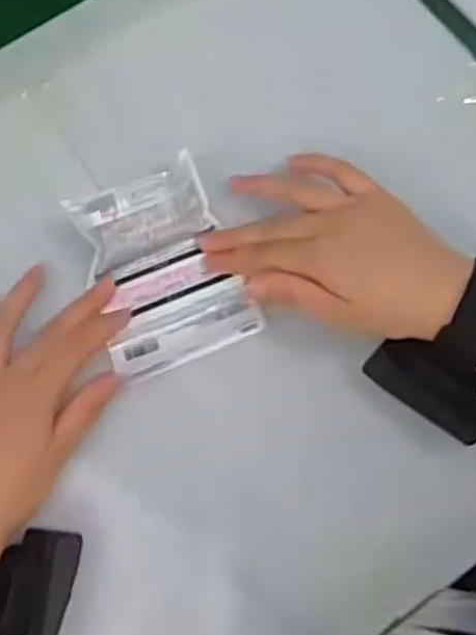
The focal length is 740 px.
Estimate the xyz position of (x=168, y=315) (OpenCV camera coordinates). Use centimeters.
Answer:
(-4.6, -0.4, 48.8)

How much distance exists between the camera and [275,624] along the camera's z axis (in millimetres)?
500

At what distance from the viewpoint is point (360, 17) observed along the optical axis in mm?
534

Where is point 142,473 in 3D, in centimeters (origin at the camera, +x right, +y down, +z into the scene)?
(-6.2, 9.3, 50.0)

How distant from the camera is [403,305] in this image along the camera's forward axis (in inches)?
18.26

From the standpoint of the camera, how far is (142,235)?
1.533 ft

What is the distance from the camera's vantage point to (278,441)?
0.506 metres

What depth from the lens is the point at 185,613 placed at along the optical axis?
49.7cm

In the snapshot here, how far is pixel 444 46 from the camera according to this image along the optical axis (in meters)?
0.518

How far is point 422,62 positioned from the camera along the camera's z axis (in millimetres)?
525

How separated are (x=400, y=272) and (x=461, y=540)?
0.156 meters

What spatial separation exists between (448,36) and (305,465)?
1.020ft

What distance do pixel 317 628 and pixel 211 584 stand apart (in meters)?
0.066

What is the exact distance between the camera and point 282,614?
1.643ft

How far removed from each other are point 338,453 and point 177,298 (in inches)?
5.45

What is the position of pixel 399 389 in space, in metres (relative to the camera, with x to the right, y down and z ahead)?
(0.093, 0.037, 0.460)
